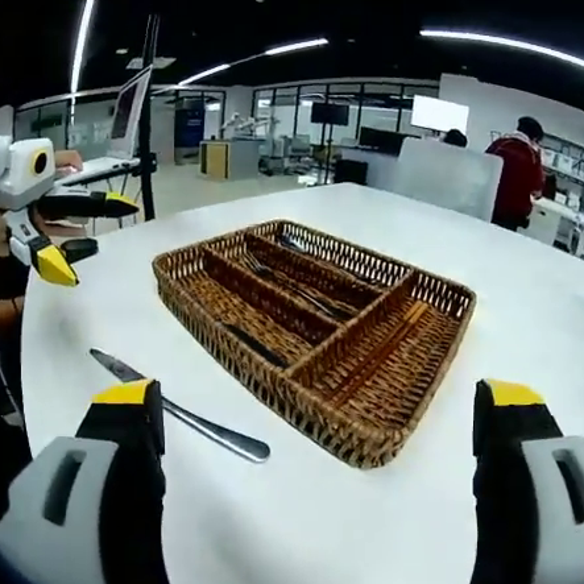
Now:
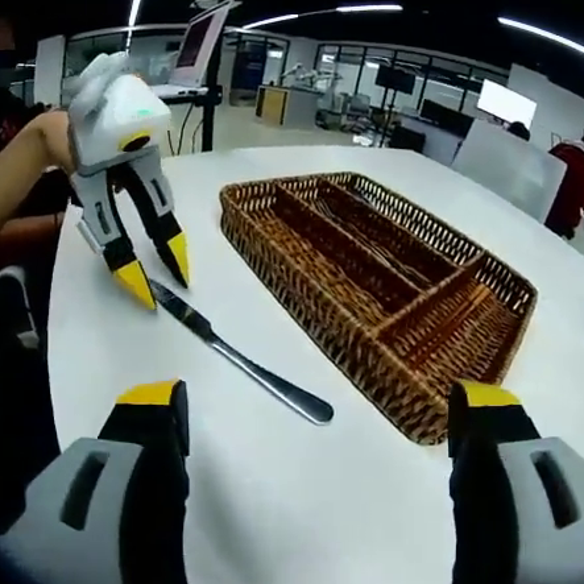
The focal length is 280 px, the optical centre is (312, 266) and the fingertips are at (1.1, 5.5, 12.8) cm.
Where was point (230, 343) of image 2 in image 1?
[169, 398]
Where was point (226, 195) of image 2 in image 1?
[157, 266]
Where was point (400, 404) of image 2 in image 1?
[328, 434]
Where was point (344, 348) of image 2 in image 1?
[269, 390]
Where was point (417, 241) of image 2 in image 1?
[341, 276]
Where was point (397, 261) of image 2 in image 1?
[326, 298]
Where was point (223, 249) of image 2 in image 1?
[162, 316]
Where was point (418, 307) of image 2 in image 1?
[338, 341]
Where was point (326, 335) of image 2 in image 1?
[253, 381]
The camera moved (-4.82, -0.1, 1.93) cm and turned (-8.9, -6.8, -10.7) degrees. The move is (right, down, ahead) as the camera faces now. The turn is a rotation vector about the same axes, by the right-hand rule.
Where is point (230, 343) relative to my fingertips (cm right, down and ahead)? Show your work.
Same point in image 1: (169, 398)
Lens distortion: too large to triangulate
Estimated depth ≈ 21.5 cm
Right of the camera ≈ -6.7 cm
Down from the camera ≈ 6.3 cm
Offset = (right, down, depth) − fingertips = (-6.7, 6.3, 21.5) − (1.1, 5.5, 12.8) = (-7.8, 0.8, 8.7) cm
Between the fingers? no
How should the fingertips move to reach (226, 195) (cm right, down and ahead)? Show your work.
Same point in image 1: (157, 266)
Lens distortion: too large to triangulate
Estimated depth ≈ 31.2 cm
Right of the camera ≈ -10.2 cm
Down from the camera ≈ -8.4 cm
Offset = (right, down, depth) − fingertips = (-10.2, -8.4, 31.2) − (1.1, 5.5, 12.8) = (-11.3, -13.9, 18.4) cm
Between the fingers? no
